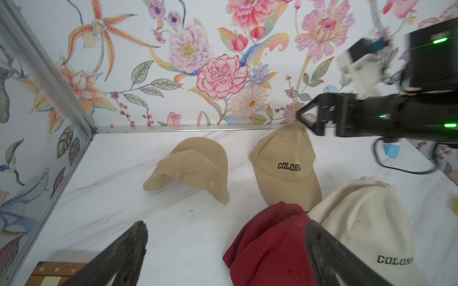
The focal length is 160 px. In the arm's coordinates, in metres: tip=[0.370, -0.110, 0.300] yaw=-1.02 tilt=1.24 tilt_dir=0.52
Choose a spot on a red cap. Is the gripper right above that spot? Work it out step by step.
Red cap: at (270, 247)
Where the gripper would land: (213, 281)
Error right in the picture ≈ 0.084 m
Error up in the picture ≈ 0.029 m
Picture right, in the arm's axes = (cos(yaw), sin(yaw)) = (cos(-1.02), sin(-1.02)) = (0.523, -0.852)
Picture up, in the arm's axes = (-sin(yaw), cos(yaw)) = (0.852, 0.523)
Move = error right * picture right + error up * picture up = 0.084 * (0.523, -0.852) + 0.029 * (0.852, 0.523) = (0.069, -0.056) m
Goal = tip + move = (0.370, -0.110) + (0.069, -0.056) = (0.439, -0.166) m
Length of the move = sqrt(0.069^2 + (-0.056)^2) = 0.089 m
Lined up (within 0.02 m)? 0.089 >= 0.02, so no
